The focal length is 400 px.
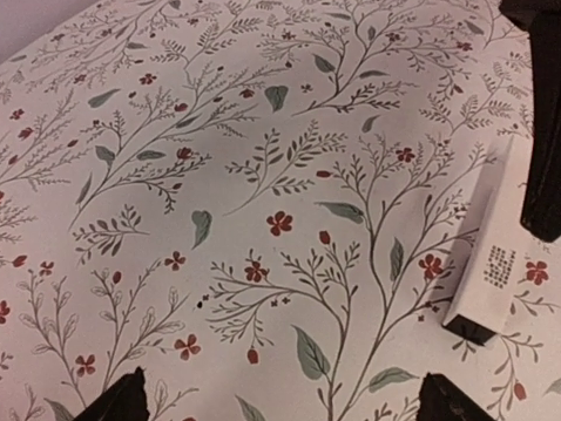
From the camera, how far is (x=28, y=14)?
40.5 centimetres

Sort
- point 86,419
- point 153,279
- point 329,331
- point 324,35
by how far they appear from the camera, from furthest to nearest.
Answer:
point 324,35
point 153,279
point 329,331
point 86,419

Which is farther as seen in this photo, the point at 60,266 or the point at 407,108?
the point at 407,108

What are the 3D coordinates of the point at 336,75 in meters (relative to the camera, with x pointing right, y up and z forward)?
(0.048, 0.116, 0.329)

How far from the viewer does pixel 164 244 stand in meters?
0.242

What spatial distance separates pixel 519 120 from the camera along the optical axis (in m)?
0.293

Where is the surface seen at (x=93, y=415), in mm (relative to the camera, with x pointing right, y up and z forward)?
(-40, -44, 72)

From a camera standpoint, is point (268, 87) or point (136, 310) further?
point (268, 87)

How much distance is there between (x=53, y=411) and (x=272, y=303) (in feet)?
0.469

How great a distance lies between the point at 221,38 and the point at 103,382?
32.5 centimetres

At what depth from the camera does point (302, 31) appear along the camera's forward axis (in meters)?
0.373

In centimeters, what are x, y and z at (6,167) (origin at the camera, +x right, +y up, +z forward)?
(-23.8, 3.5, 29.0)

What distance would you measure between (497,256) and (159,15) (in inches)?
16.64

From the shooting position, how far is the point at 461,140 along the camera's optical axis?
0.281 m

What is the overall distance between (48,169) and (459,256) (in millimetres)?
307

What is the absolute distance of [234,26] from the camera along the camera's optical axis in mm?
386

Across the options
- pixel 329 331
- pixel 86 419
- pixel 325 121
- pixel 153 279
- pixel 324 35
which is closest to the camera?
pixel 86 419

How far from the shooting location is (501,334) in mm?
197

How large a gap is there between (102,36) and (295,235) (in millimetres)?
340

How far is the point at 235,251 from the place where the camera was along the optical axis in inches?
9.36

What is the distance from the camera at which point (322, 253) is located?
23.4cm

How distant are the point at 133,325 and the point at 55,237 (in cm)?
9.2

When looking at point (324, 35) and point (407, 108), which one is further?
point (324, 35)
